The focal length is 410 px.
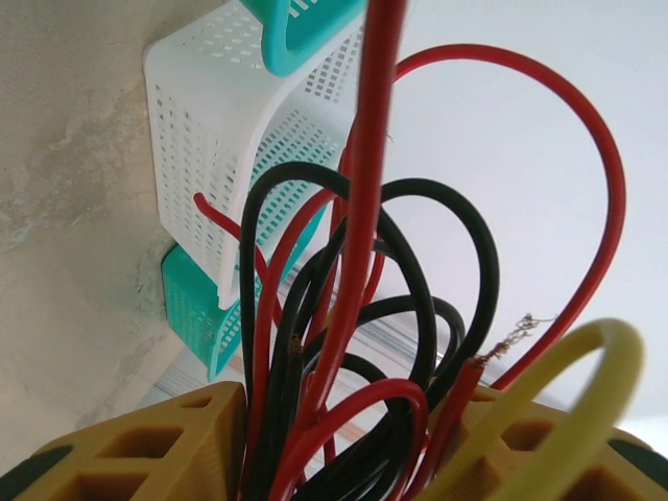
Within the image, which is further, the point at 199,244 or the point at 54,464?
the point at 199,244

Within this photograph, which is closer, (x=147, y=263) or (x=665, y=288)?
(x=147, y=263)

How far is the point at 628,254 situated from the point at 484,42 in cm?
40.3

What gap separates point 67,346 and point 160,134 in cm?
22.8

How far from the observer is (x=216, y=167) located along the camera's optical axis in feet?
0.834

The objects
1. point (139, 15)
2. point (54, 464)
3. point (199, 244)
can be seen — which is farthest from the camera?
point (199, 244)

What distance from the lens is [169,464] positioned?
0.060 metres

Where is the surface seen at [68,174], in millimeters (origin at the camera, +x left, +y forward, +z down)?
(167, 257, -47)

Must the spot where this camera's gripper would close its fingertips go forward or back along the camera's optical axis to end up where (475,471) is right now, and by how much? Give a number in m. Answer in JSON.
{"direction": "back", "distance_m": 0.031}

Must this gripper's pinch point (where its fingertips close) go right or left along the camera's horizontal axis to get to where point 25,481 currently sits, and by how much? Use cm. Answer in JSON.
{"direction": "left", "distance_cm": 4.4}

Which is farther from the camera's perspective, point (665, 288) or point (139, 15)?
point (665, 288)

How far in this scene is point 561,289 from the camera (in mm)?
738

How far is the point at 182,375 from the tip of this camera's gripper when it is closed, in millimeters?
828

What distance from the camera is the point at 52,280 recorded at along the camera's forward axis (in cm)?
30.1

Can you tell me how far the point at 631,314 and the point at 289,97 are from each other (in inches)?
27.21

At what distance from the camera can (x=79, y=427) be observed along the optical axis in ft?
1.685

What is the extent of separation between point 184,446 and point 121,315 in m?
0.439

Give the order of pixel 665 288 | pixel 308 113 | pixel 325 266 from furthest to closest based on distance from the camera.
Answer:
pixel 665 288 → pixel 308 113 → pixel 325 266

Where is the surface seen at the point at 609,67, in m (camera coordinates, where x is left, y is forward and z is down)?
(-0.328, 0.472, -0.212)

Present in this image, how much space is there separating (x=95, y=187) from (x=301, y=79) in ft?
0.564

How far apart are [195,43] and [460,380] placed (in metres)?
0.256

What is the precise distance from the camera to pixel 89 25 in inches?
8.35

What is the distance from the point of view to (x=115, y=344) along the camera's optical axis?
477 millimetres

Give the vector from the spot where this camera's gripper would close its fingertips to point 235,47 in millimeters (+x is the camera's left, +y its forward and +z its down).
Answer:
(58, 152, -156)

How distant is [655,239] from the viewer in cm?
59.6

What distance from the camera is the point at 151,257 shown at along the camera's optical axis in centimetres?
43.9

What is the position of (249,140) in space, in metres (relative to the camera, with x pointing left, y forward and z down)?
(0.042, 0.212, -0.056)
